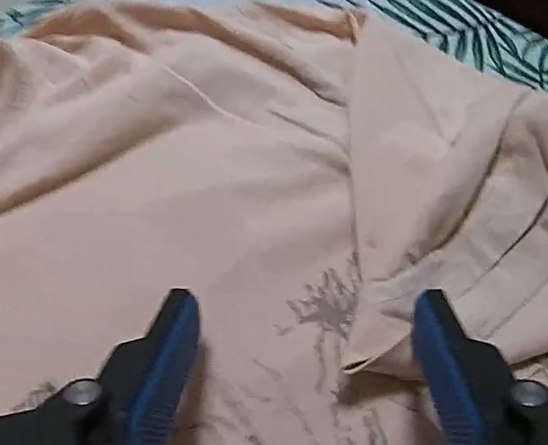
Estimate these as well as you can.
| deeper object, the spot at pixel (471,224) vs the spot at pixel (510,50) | The spot at pixel (510,50). |
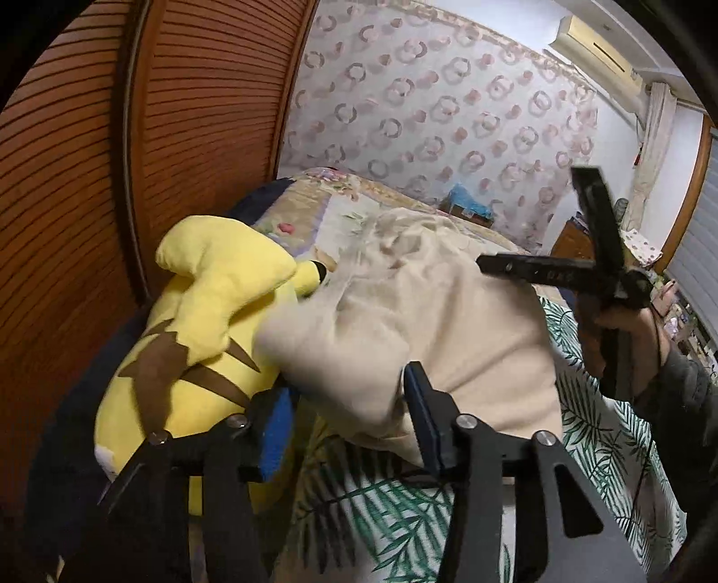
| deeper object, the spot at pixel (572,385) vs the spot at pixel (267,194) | The spot at pixel (267,194). |
